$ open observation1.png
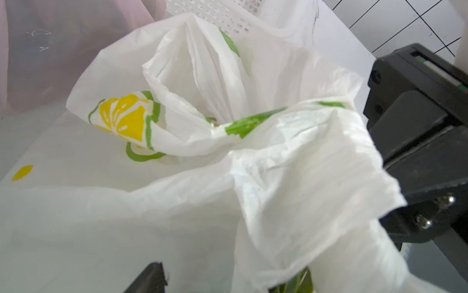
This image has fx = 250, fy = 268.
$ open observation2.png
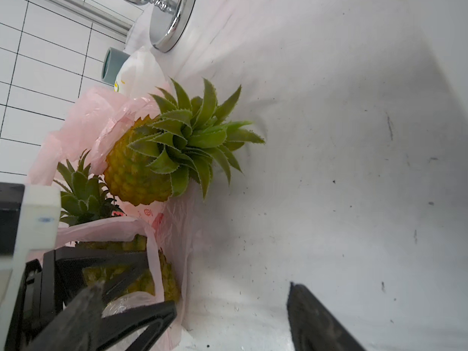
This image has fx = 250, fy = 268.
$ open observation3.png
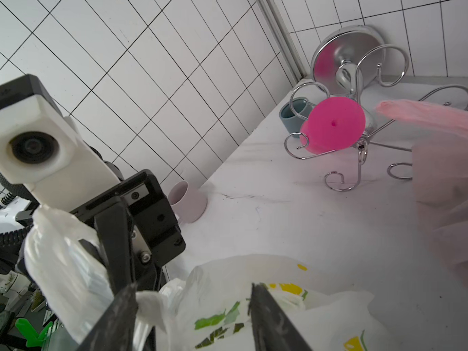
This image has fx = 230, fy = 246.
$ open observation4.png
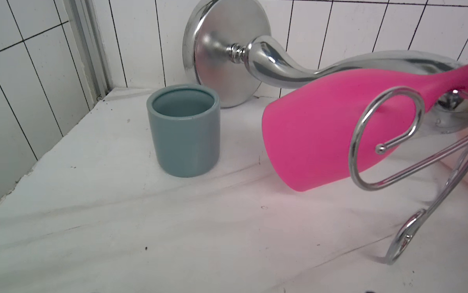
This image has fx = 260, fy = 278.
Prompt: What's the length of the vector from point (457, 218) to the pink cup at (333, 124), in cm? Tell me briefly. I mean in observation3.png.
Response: I'd say 17.3 cm.

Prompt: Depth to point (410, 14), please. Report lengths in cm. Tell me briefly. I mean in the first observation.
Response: Close to 50.6 cm.

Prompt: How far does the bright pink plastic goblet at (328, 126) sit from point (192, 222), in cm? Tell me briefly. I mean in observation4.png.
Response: Somewhere around 13.7 cm.

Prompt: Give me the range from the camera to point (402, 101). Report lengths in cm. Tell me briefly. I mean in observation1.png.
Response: It's 11.5 cm away.

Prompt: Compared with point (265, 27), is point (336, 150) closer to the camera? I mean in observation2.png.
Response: yes

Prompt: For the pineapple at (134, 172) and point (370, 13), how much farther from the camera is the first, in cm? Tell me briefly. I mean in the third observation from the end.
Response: 6.3 cm more distance.

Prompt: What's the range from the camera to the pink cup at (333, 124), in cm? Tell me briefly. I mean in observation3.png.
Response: Roughly 38.7 cm from the viewpoint.

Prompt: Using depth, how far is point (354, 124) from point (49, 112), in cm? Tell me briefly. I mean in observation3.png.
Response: The distance is about 39.1 cm.

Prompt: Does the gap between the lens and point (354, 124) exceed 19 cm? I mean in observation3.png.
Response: yes

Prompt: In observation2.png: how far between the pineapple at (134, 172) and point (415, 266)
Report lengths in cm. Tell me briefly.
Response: 22.6 cm

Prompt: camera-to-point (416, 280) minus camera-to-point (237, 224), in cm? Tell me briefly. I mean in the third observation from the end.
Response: -10.0 cm, approximately.

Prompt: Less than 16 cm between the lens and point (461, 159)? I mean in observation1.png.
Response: yes

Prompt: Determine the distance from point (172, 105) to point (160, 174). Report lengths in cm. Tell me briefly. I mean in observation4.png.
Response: My estimate is 7.2 cm.

